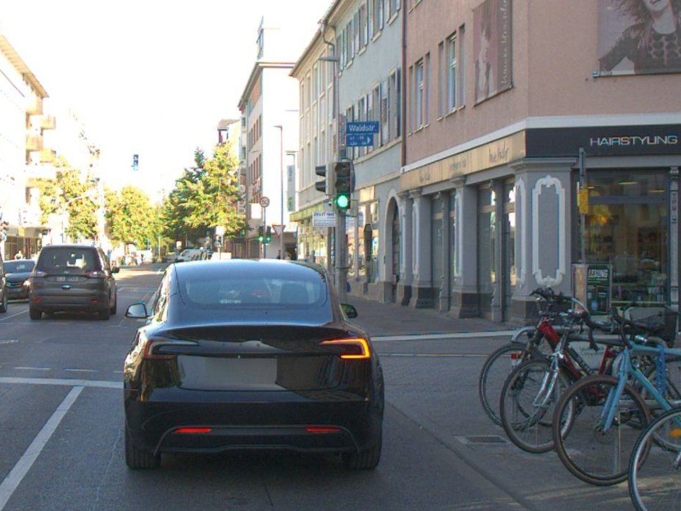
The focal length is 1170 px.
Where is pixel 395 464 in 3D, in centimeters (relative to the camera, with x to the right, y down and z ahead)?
(37, 136, 808)

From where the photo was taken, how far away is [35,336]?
827 inches

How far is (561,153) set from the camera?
23.1 m

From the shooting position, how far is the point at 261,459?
8.33 m

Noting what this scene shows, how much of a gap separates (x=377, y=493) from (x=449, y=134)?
22.9 metres

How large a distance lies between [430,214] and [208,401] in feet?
85.5

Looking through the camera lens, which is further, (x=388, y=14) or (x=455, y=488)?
(x=388, y=14)

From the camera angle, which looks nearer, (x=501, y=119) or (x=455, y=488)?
(x=455, y=488)

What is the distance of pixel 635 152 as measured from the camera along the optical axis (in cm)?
2276

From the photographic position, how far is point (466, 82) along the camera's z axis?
28552 mm

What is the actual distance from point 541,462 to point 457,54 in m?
21.4

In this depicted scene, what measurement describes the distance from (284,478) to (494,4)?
1937cm

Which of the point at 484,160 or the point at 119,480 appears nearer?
the point at 119,480

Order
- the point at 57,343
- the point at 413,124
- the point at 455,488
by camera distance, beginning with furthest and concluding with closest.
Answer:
1. the point at 413,124
2. the point at 57,343
3. the point at 455,488

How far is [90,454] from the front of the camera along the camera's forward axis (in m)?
8.87

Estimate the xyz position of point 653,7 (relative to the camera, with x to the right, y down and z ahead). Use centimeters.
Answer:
(588, -448, 2274)

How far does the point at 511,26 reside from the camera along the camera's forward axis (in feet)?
81.1

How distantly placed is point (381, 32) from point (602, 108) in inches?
690

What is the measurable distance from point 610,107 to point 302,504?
1704 centimetres

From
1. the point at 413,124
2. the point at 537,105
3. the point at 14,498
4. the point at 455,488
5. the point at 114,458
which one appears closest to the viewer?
the point at 14,498

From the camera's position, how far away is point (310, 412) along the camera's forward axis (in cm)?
741

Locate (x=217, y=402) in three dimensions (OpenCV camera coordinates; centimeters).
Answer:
(-78, 88, 736)

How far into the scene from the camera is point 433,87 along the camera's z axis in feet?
104
